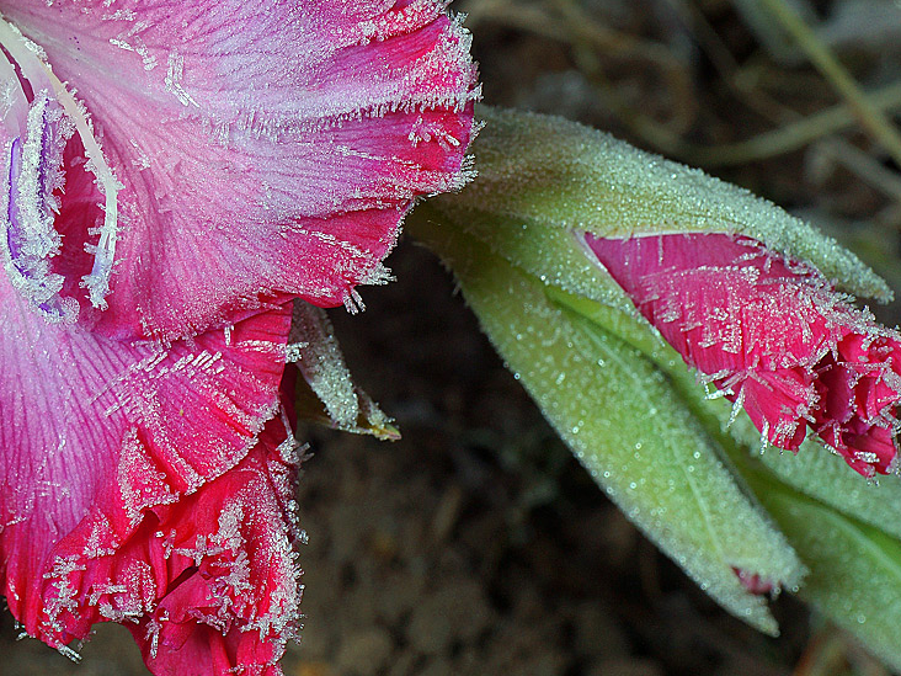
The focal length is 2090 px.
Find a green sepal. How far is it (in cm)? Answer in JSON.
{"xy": [625, 195], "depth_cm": 21.9}
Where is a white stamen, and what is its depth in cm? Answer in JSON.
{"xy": [6, 89], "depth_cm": 19.9}
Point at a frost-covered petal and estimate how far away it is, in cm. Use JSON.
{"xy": [41, 378], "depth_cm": 20.1}
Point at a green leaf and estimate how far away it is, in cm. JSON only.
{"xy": [803, 468], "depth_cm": 24.2}
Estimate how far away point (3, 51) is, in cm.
20.1
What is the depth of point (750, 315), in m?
0.20
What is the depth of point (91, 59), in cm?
19.8
